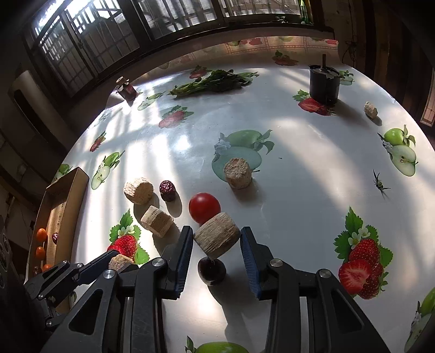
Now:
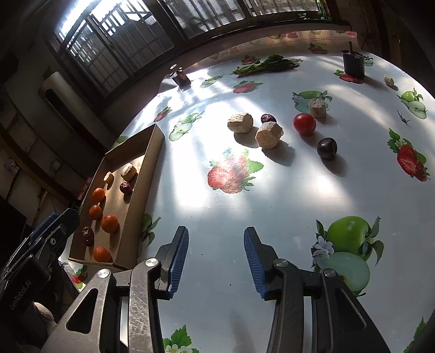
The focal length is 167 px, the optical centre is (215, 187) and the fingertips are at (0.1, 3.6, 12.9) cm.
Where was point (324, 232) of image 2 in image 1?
[193, 348]
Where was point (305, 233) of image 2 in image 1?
[174, 343]
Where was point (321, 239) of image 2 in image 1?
[190, 352]
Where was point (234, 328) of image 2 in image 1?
out of view
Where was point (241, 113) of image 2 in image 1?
[134, 184]
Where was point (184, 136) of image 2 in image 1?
[101, 186]
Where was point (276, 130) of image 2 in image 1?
[160, 222]
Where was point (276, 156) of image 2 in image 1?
[164, 248]
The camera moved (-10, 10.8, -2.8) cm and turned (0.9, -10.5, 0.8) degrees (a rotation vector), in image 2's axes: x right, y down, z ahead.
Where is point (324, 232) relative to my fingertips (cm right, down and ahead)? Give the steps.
Same point in image 1: (193, 348)
Lens distortion: too large to triangulate
Depth: about 12.5 cm
Right of the camera: about 10.0 cm
Down from the camera: about 4.1 cm
Offset = (right, down, depth) - fingertips = (10.0, 4.1, 12.5) - (0.1, 3.6, 12.9) = (9.9, 0.5, -0.4) cm
Would closing now pinch that exact spot? no
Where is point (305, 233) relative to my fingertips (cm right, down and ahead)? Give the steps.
Same point in image 1: (174, 343)
Lens distortion: too large to triangulate
Depth: about 13.4 cm
Right of the camera: about 8.3 cm
Down from the camera: about 4.3 cm
Offset = (right, down, depth) - fingertips = (8.3, 4.3, 13.4) - (0.1, 3.6, 12.9) = (8.2, 0.7, 0.5) cm
Would closing now pinch that exact spot? no
